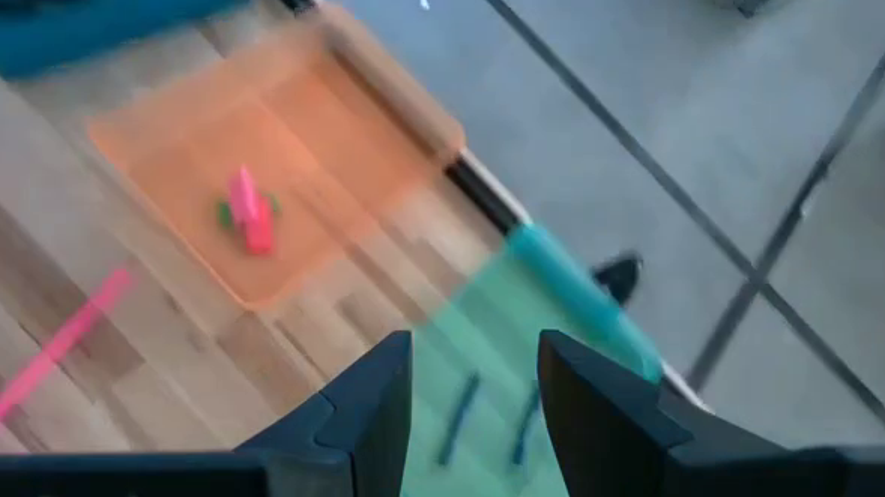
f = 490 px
> Because of the green eraser at [224, 216], which side of the frame is the safe lane, right or left?
[1] left
[2] right
2
> If I draw an arrow from the gripper to the green eraser at [224, 216], does it point left or right?
[1] right
[2] left
2
